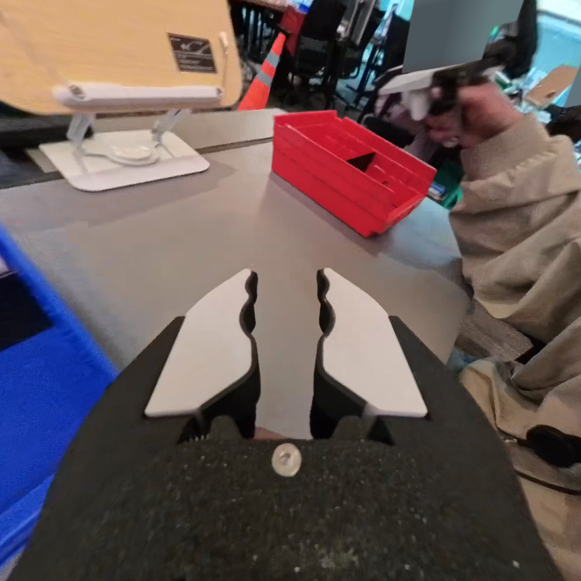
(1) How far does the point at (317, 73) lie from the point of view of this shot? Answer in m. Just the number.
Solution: 2.717
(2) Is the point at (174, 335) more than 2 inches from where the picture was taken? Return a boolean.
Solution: True
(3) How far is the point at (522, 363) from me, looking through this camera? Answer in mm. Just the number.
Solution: 403
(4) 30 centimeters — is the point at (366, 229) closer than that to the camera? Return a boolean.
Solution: False
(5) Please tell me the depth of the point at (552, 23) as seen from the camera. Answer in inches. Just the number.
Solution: 145.9
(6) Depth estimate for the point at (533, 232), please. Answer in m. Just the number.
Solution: 0.353
